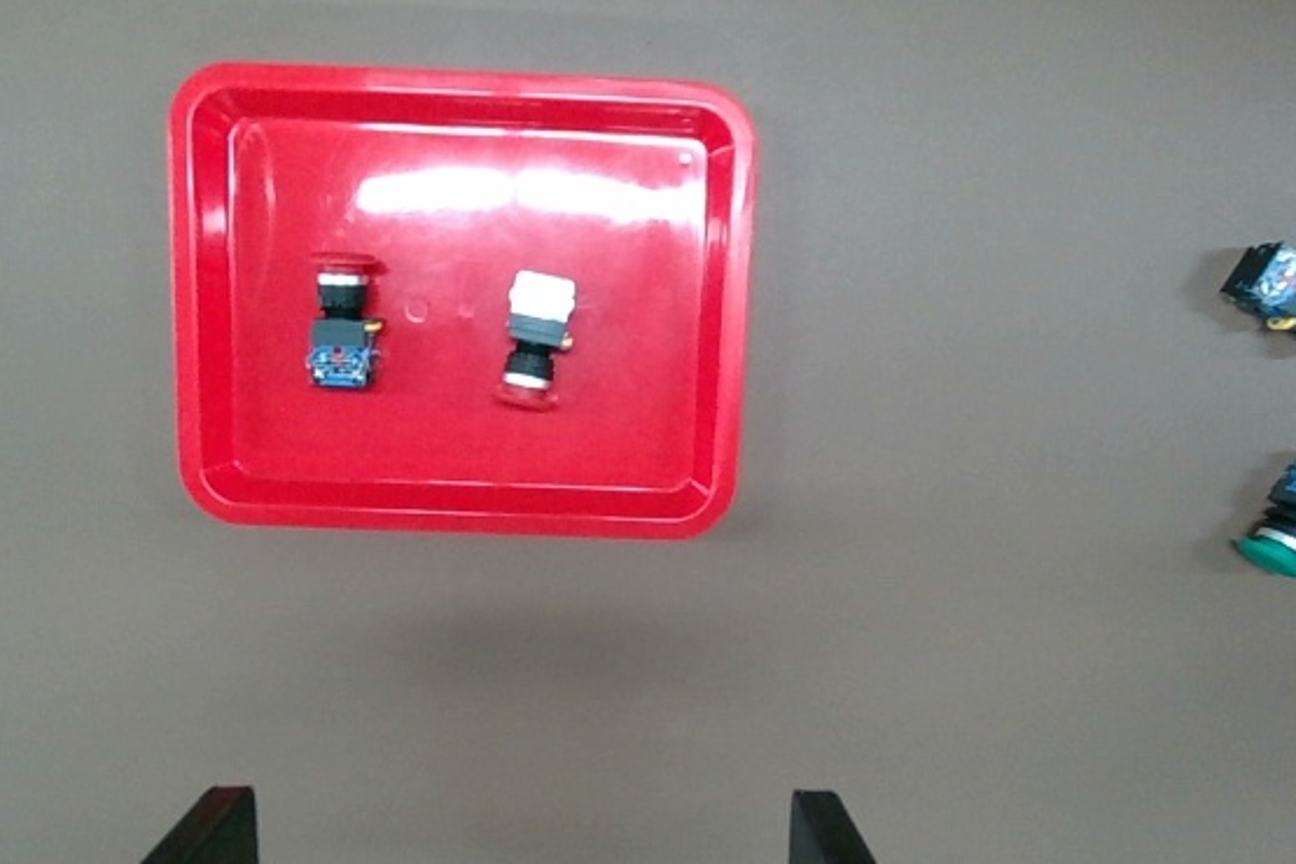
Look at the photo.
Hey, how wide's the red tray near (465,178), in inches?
I'd put it at 13.0 in.

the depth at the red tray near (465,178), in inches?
Around 21.2 in.

